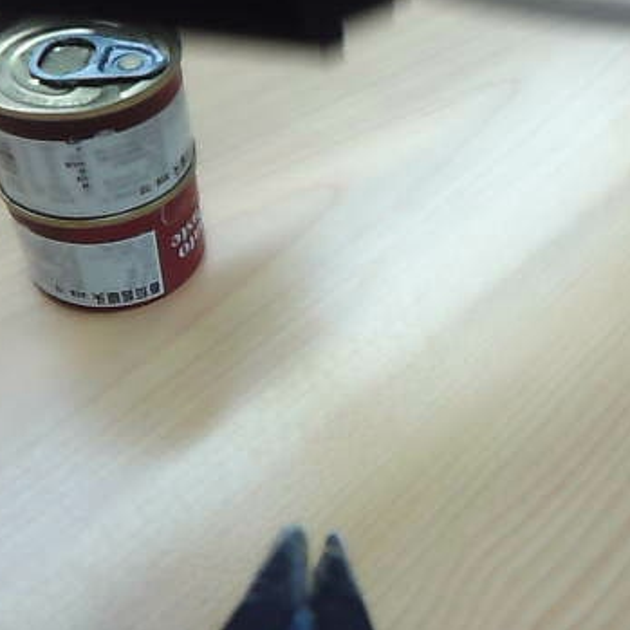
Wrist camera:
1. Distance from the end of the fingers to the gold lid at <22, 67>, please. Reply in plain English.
Close to 169 mm.
